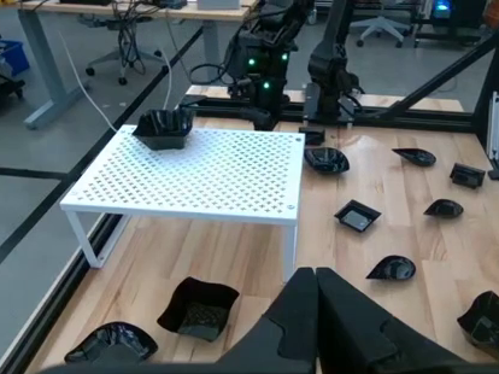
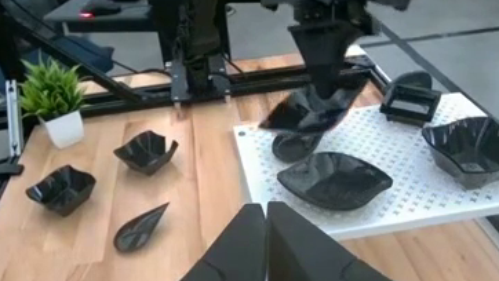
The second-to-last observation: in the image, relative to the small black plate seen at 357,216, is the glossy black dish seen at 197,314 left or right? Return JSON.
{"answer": "left"}
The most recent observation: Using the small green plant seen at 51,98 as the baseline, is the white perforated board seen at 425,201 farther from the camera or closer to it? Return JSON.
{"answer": "closer"}
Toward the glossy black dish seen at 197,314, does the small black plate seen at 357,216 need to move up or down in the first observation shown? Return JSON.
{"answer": "down"}
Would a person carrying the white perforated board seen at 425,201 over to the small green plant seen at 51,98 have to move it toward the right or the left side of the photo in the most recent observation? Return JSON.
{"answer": "left"}
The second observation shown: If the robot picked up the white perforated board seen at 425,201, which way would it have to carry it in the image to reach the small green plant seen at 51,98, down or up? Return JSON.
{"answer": "up"}
